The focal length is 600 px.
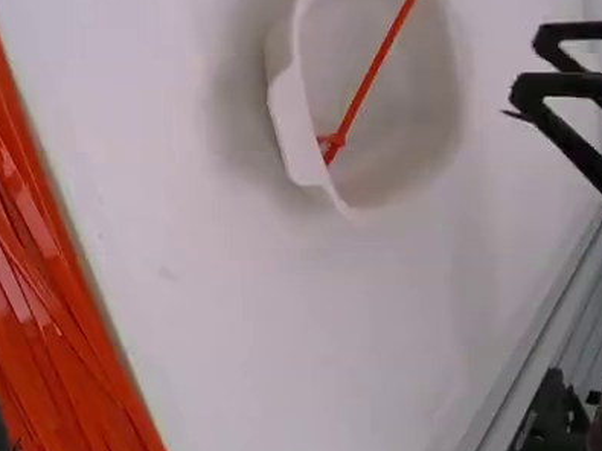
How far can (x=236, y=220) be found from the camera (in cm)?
32.3

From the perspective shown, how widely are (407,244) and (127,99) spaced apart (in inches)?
10.32

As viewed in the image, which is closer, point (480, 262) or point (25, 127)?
point (25, 127)

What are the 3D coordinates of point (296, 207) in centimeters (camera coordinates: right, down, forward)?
(-0.3, -1.1, 36.0)

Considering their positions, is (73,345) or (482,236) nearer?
(73,345)

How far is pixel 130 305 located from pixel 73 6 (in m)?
0.132

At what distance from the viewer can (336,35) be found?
384mm

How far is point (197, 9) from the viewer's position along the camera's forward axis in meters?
0.299

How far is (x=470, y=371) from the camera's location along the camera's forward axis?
1.803 feet

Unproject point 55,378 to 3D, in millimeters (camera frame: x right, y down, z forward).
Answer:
(-97, 60, 234)

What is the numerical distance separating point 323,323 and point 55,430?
0.185 meters

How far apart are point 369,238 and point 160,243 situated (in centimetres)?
18.0

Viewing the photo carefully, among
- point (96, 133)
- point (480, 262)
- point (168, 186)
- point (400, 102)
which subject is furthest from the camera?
point (480, 262)

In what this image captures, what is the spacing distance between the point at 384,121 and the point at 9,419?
0.306m

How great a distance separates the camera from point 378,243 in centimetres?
43.0

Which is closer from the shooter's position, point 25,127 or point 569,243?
point 25,127

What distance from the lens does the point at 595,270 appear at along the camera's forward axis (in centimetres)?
75.9

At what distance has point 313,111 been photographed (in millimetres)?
368

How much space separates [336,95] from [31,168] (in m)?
0.214

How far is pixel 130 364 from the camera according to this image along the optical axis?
0.883ft

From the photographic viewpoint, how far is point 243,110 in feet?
1.067

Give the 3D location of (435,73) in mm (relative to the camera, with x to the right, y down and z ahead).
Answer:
(101, -114, 444)

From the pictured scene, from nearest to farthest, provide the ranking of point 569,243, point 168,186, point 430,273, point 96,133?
point 96,133 → point 168,186 → point 430,273 → point 569,243
